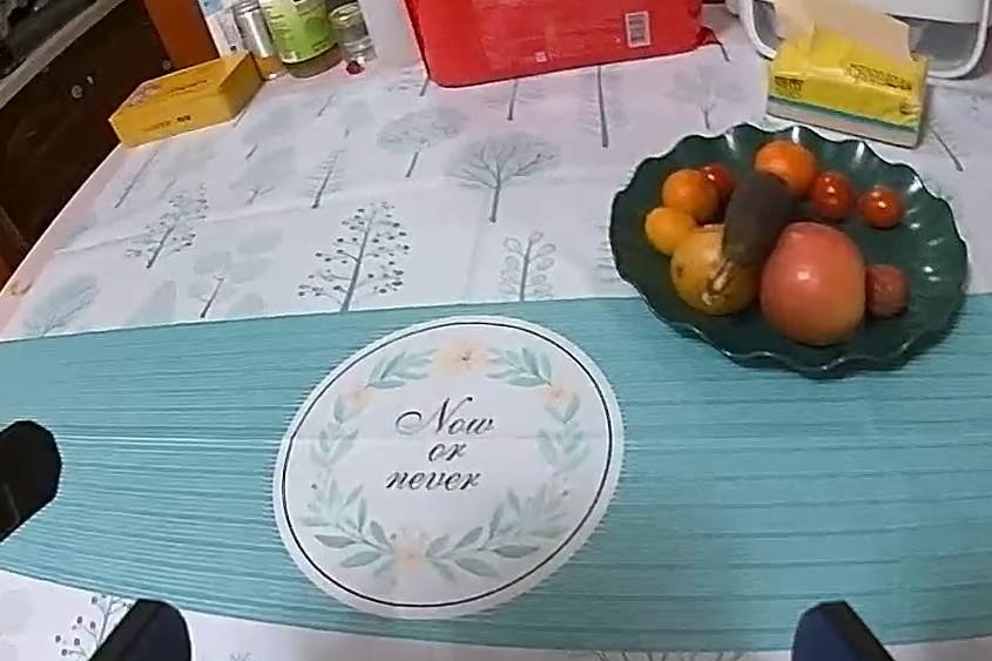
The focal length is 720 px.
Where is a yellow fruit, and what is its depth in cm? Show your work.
Pixel: (707, 284)
Edges: (683, 239), (737, 310)
Span in pixels = sqrt((737 - 683)^2 + (310 - 239)^2) = 89 px
Real span ≈ 5.2 cm
Depth = focal length * real span / span in pixels = 720 * 5.2 / 89 = 42.1 cm
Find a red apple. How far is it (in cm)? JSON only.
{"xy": [811, 295], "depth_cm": 35.4}
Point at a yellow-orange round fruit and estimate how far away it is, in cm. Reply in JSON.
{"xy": [687, 189], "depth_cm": 45.2}
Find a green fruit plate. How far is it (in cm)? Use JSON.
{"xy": [929, 247], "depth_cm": 40.7}
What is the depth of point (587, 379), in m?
0.416
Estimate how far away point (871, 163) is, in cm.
45.9
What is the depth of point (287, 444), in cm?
43.1
